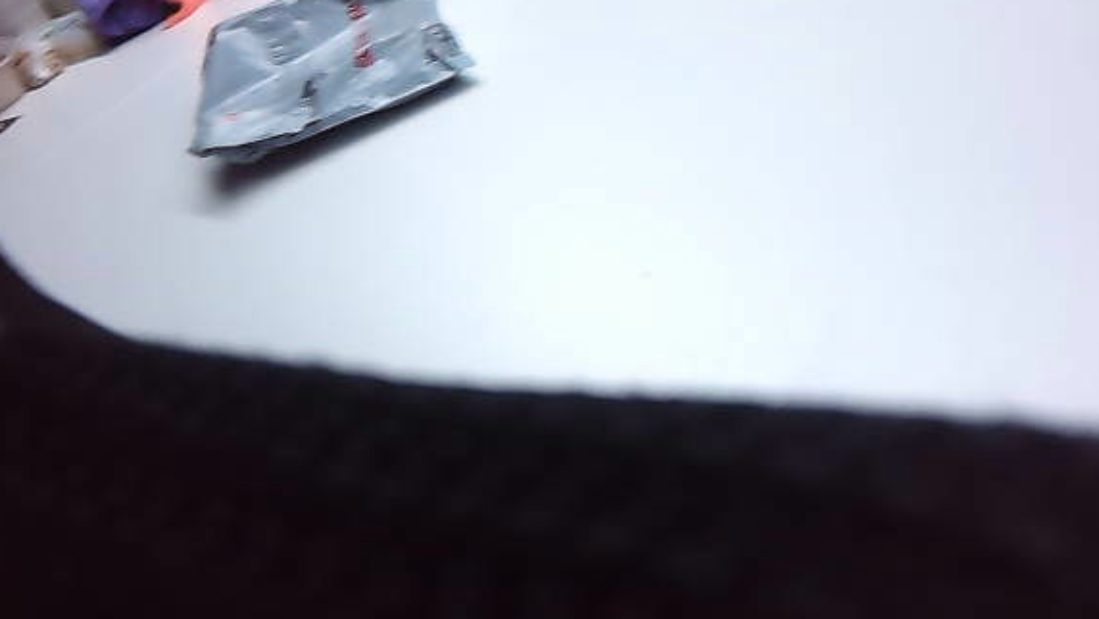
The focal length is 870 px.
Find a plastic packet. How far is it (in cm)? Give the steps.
Pixel: (327, 56)
Endpoints: (200, 105), (436, 13)
Span in the image = sqrt((436 - 200)**2 + (105 - 13)**2) = 253 px
Real span ~ 21.0 cm
Depth = focal length * real span / span in the image = 870 * 21.0 / 253 = 72.2 cm
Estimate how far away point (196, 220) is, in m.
0.674
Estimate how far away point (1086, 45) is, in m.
0.418
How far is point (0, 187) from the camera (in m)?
0.943
